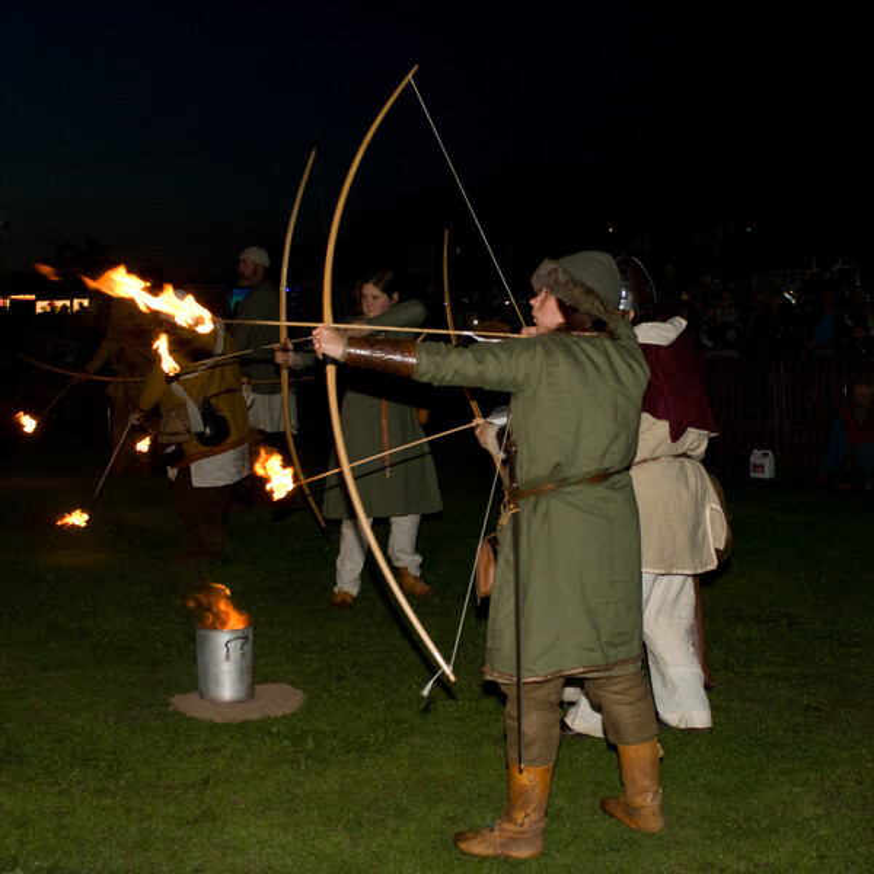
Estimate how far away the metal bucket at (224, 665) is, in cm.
518.0
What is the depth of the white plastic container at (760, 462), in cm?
1235.2
